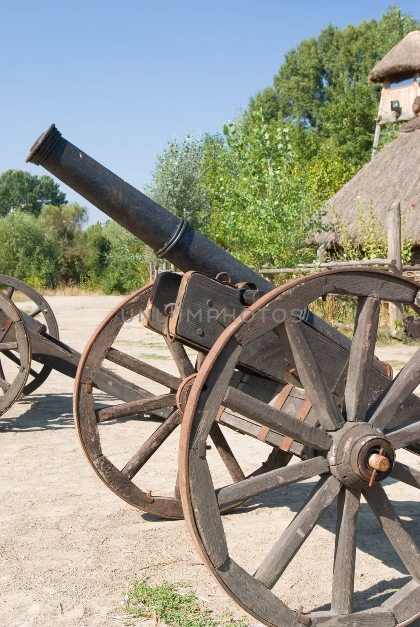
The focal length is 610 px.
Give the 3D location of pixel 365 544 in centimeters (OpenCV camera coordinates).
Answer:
(89, 131, 348)

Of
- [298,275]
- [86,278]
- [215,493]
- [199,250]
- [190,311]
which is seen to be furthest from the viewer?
[86,278]

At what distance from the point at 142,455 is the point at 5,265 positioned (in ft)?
109

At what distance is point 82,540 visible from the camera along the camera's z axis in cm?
348

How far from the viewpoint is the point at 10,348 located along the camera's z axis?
17.7 ft

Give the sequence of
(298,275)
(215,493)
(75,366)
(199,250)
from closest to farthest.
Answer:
(215,493), (199,250), (75,366), (298,275)

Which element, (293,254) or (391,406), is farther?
(293,254)

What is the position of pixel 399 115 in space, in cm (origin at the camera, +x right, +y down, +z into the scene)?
(795, -832, 2577)

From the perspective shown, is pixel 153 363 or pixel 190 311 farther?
pixel 153 363

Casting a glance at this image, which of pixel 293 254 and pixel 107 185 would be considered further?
pixel 293 254

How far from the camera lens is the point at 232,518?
3824mm

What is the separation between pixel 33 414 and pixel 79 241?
35.0 m

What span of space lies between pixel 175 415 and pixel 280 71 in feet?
147

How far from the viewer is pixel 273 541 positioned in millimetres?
3488

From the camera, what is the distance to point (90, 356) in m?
3.61

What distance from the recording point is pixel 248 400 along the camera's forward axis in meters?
2.32

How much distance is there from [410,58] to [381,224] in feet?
51.5

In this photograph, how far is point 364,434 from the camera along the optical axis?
2.46m

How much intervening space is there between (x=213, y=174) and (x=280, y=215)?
50.3 feet

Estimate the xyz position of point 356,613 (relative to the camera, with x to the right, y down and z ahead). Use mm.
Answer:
(560, 1145, 2338)

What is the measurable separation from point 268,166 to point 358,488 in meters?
12.1

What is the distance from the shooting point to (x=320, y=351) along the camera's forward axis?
2.79 metres

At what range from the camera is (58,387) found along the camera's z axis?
7.92 meters
